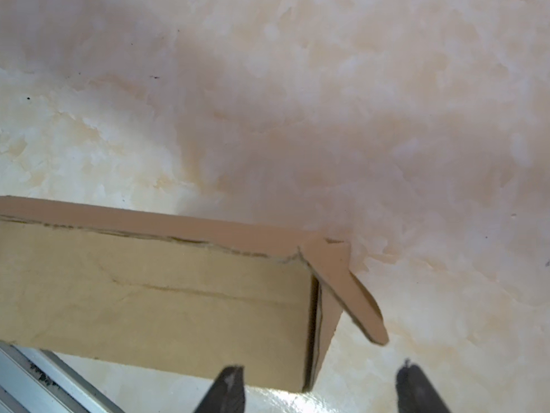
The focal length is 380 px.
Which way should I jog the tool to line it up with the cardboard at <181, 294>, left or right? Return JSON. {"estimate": "left"}
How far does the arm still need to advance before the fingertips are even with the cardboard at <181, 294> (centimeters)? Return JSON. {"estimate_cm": 5.3}
